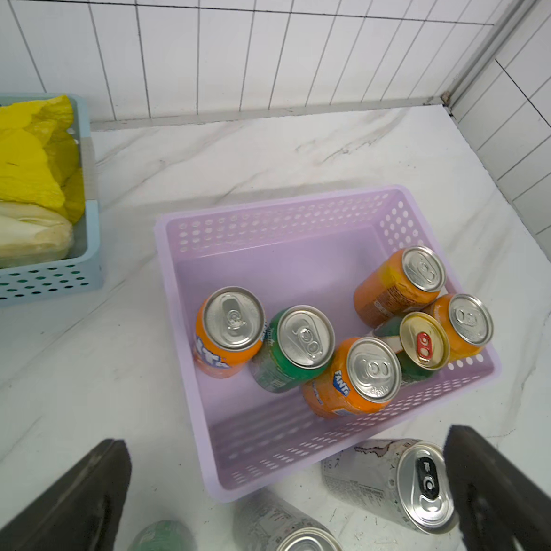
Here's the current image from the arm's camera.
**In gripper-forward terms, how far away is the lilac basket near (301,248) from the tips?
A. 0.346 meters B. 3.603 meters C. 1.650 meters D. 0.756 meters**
A.

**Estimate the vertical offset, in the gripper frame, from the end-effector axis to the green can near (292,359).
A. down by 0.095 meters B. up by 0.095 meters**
A.

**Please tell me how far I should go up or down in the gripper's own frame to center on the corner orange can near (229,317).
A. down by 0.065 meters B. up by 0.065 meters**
A.

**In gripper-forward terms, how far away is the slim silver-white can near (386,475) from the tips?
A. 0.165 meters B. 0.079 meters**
B.

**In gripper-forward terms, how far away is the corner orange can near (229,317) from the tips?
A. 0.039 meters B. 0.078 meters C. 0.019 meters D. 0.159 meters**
D.

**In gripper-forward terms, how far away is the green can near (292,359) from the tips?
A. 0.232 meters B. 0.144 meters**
B.

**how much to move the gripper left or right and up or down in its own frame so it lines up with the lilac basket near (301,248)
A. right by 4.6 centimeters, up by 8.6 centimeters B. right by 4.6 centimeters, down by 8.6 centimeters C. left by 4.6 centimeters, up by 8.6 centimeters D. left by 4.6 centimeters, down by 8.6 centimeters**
B.

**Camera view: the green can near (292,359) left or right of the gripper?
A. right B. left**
A.

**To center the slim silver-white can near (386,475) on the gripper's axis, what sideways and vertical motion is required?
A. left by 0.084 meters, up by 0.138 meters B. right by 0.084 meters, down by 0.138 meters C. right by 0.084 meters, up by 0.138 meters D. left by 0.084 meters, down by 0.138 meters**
B.

